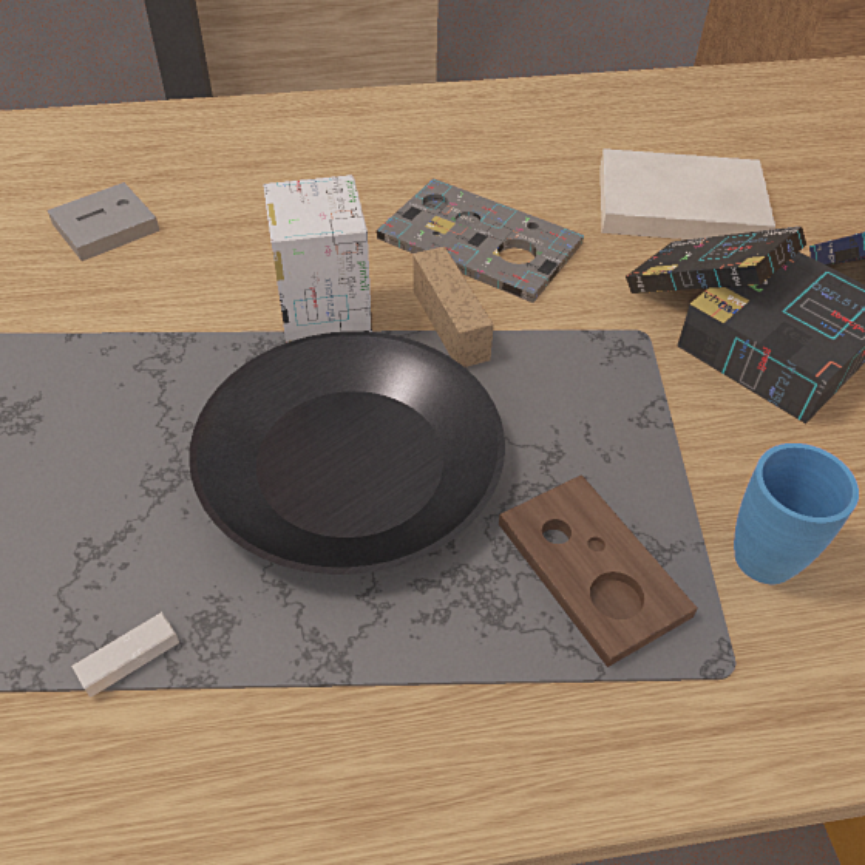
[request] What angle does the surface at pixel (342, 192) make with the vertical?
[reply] 90°
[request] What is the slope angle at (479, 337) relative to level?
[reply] 90°
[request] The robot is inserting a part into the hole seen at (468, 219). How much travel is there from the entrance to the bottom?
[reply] 4 mm
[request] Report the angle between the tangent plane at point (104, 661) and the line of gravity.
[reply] 90°
